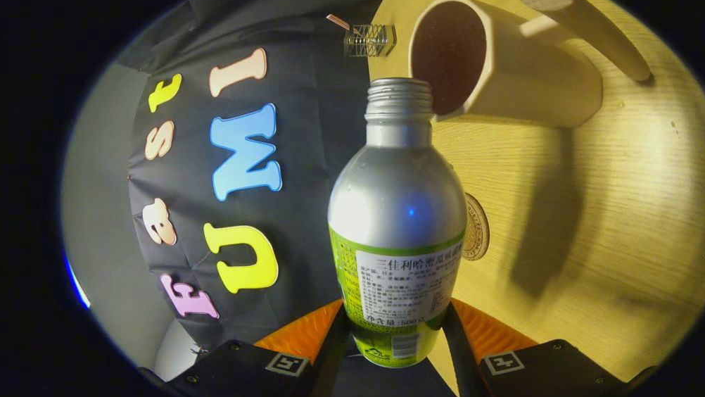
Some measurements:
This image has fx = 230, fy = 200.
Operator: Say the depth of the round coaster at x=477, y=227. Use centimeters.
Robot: Roughly 24.4 cm
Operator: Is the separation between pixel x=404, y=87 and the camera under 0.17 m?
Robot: Yes
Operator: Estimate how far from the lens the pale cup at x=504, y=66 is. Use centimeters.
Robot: Roughly 6.0 cm
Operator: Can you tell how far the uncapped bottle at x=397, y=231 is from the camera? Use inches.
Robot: Roughly 3.1 in
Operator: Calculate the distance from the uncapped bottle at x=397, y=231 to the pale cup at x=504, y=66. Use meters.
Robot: Roughly 0.085 m
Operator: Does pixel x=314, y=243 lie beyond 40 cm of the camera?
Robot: Yes
